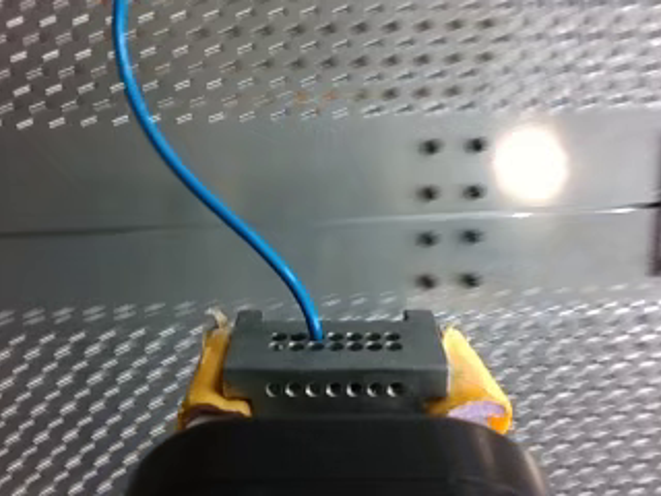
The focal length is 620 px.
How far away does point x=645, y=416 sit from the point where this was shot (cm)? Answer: around 45.6 centimeters
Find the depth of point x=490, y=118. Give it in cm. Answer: around 41.1 centimeters
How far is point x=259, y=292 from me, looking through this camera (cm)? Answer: around 42.2 centimeters
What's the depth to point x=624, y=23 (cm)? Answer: around 40.4 centimeters
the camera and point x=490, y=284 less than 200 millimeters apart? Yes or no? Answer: no
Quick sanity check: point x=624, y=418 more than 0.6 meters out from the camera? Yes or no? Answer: no
